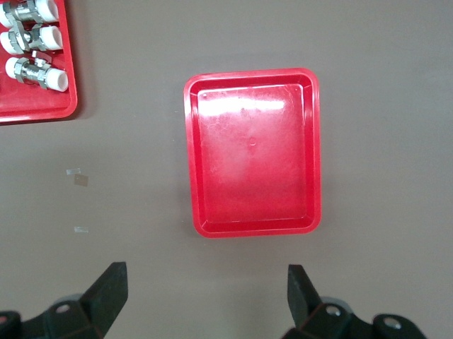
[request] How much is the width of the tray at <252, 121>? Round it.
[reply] About 26 centimetres
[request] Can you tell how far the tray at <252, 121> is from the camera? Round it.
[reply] About 56 centimetres
